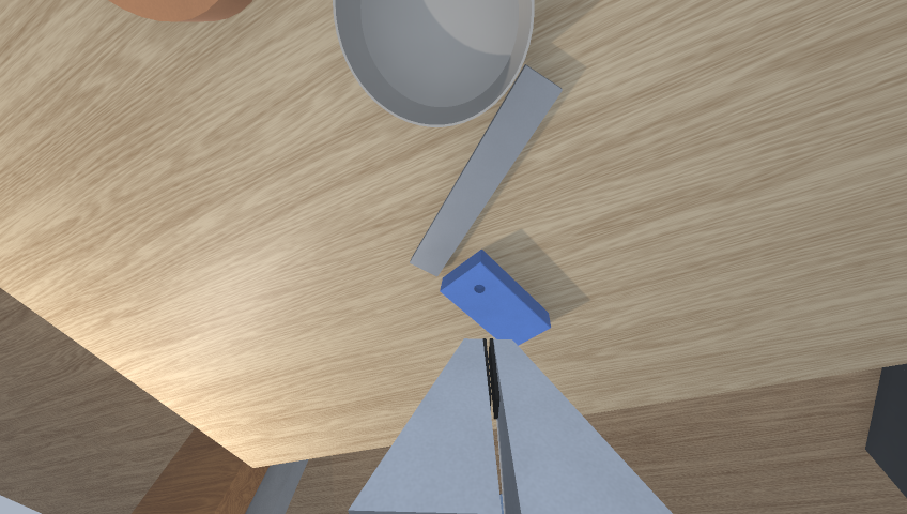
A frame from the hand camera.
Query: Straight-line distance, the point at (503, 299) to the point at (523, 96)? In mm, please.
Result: 122 millimeters
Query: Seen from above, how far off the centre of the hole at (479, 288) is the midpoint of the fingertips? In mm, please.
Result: 55 millimeters
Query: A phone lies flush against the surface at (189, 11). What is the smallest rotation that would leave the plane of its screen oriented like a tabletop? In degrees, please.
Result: 1 deg
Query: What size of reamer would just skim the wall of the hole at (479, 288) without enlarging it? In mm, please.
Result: 7 millimeters
